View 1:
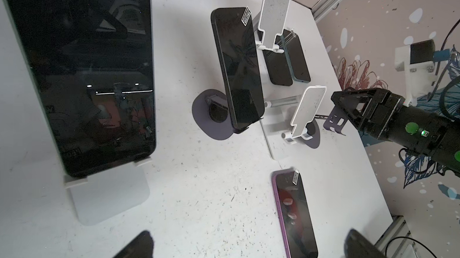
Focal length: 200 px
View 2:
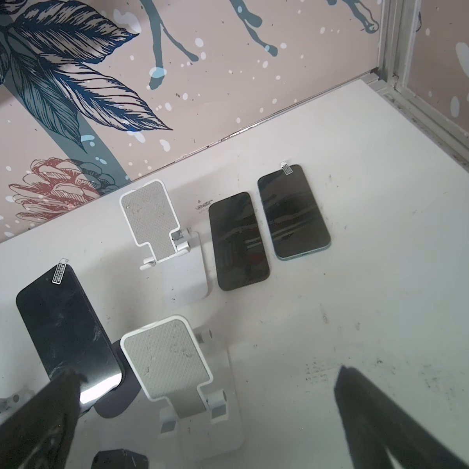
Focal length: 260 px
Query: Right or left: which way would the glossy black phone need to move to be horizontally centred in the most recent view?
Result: right
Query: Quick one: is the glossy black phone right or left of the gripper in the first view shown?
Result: left
